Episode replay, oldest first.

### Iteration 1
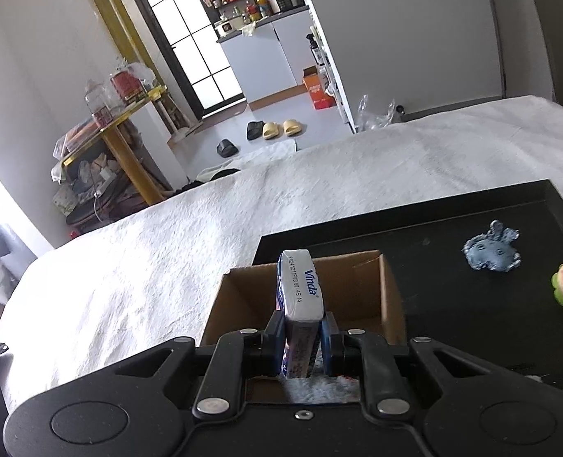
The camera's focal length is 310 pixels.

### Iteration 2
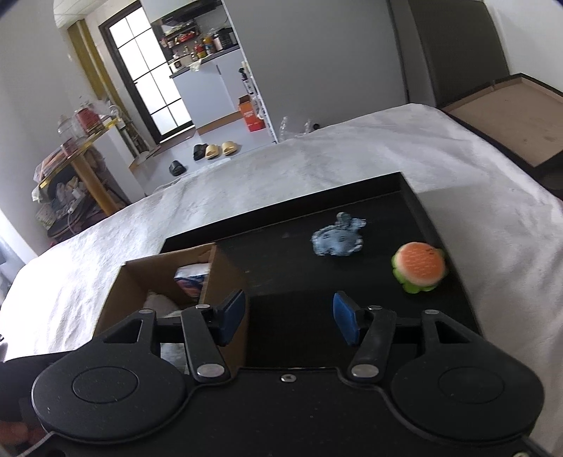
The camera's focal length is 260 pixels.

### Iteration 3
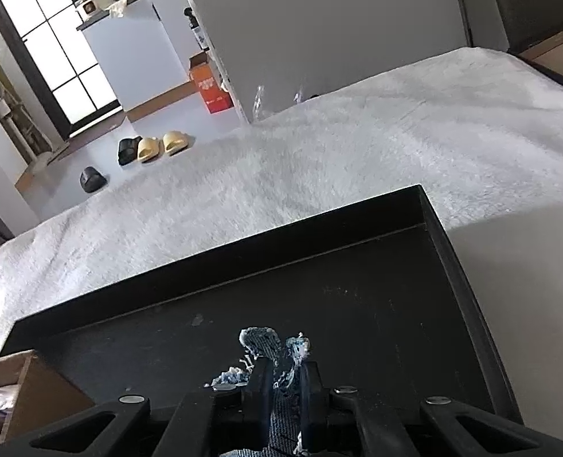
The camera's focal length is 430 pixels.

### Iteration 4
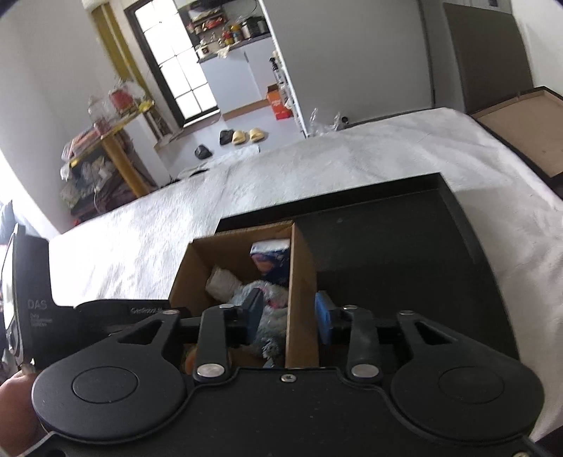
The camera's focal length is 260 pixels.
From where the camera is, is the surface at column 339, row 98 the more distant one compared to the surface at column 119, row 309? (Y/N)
Y.
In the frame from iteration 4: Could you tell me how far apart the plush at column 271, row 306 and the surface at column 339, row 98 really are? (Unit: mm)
1429 mm.
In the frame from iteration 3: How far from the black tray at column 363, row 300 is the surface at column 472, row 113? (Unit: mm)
253 mm.
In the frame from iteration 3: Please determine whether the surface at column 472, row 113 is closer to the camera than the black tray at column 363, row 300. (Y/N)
N.
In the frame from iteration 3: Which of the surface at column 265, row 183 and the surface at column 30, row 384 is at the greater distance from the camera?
The surface at column 265, row 183.
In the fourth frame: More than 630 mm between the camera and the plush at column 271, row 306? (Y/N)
N.
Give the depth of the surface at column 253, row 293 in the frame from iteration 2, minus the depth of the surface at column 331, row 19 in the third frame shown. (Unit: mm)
-983 mm.
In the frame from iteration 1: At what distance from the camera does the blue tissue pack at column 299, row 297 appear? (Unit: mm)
117 mm.
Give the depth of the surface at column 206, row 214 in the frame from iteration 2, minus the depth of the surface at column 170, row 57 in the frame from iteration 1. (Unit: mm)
-2089 mm.
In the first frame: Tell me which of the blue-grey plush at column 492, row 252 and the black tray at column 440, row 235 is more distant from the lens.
The black tray.
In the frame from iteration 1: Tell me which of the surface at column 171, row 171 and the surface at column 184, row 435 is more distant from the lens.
The surface at column 171, row 171.
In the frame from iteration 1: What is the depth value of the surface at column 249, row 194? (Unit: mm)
592 mm.
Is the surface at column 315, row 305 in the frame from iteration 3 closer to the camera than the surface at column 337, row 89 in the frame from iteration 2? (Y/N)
Y.
